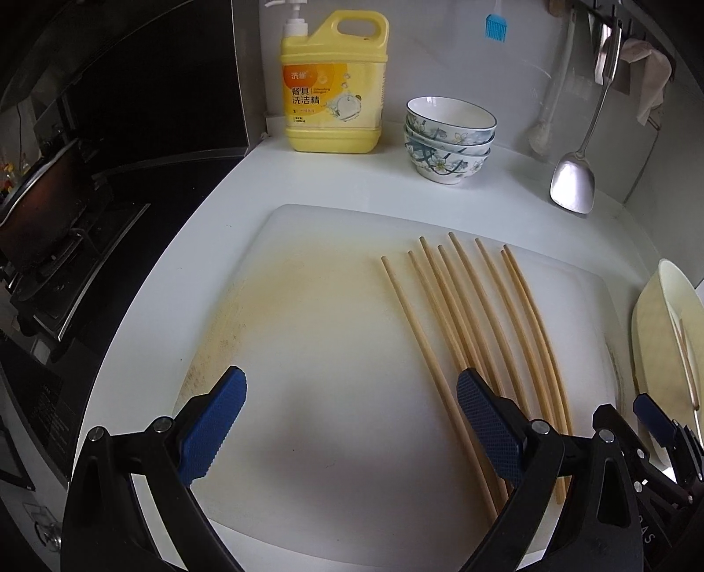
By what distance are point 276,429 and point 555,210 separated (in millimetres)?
465

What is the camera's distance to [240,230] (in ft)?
0.851

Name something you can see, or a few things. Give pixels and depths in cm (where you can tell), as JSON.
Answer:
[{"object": "tilted cream holder", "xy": [650, 317]}, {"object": "steel spatula", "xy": [574, 180]}, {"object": "blue silicone brush", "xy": [494, 26]}, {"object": "dark stove", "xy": [82, 265]}, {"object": "yellow detergent bottle", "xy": [334, 88], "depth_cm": 27.4}, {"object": "white cutting board", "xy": [307, 334], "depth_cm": 18.0}]

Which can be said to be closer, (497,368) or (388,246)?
(497,368)

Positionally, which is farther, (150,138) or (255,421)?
(150,138)

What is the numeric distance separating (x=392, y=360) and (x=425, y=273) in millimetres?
80

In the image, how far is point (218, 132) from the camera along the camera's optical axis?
34.5 centimetres

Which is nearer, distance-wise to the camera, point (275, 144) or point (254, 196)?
point (254, 196)

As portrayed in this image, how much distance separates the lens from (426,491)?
12.1 centimetres

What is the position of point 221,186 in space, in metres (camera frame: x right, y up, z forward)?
(-0.176, 0.145, 0.313)

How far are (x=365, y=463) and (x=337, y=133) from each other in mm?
378

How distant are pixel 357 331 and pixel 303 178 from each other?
232 millimetres

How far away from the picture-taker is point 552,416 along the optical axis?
0.464ft

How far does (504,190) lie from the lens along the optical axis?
13.21 inches

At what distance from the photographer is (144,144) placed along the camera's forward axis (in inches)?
13.89

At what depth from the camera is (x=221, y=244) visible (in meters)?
0.248

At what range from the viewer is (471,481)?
0.400 feet

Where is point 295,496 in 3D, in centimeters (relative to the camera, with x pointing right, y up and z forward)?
(-3.2, -11.4, 11.8)
